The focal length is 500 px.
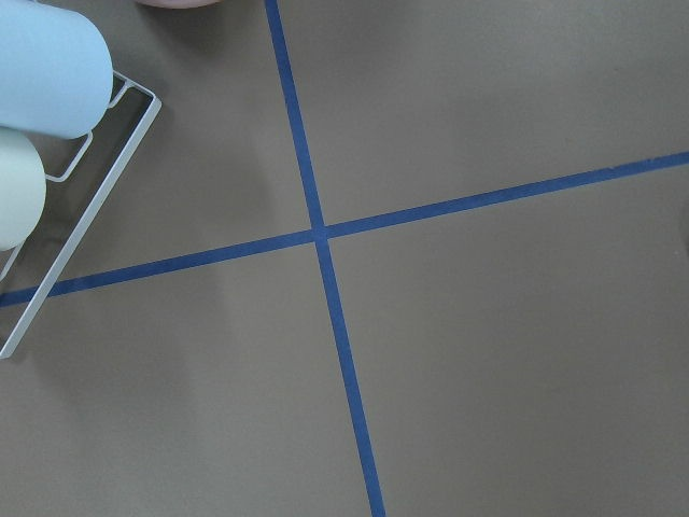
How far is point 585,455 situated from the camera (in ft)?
1.225

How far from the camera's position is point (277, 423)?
0.371 meters

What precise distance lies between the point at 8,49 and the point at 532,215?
0.348 m

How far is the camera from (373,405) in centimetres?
37.3

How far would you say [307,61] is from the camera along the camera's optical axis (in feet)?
1.283

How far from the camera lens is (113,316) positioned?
37.4cm

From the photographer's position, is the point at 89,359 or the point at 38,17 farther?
the point at 89,359

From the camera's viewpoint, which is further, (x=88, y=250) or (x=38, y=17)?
(x=88, y=250)

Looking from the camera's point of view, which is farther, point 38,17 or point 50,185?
point 50,185

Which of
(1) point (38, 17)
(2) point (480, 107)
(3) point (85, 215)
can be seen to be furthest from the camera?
(2) point (480, 107)

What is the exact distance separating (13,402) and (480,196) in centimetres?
38.2

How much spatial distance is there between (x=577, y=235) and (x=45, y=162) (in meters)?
0.409

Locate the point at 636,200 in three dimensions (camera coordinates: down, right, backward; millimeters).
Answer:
(-47, 227, -388)

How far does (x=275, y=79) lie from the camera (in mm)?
390

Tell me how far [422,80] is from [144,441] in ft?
1.131

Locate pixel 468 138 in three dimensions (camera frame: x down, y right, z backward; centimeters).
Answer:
(-9.6, 9.6, -38.9)

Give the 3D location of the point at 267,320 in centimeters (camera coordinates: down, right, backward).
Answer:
(4.4, -5.8, -37.6)

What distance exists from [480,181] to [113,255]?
285 mm

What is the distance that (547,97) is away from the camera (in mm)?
393

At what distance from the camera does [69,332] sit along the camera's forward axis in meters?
0.372

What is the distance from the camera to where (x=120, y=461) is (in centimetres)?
36.6

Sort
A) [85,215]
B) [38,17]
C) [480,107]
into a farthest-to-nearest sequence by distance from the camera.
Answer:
[480,107] > [85,215] > [38,17]

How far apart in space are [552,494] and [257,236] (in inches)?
11.53
